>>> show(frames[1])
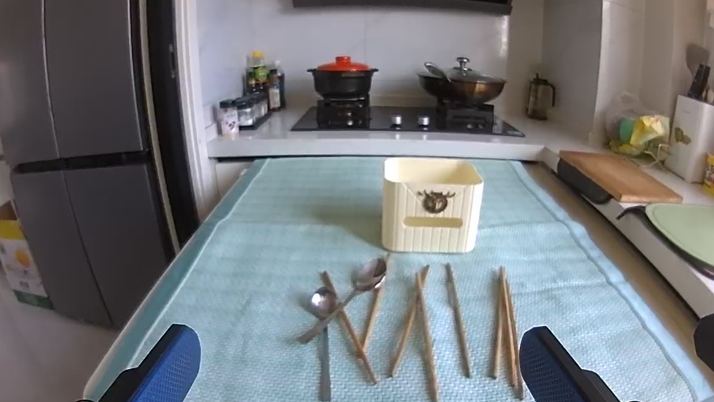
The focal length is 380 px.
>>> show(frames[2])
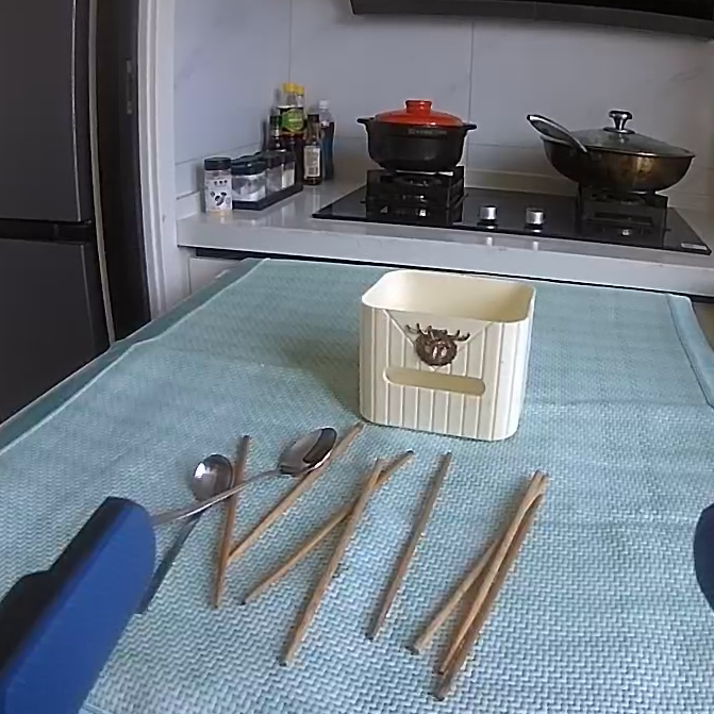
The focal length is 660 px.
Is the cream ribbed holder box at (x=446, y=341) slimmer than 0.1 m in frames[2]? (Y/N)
N
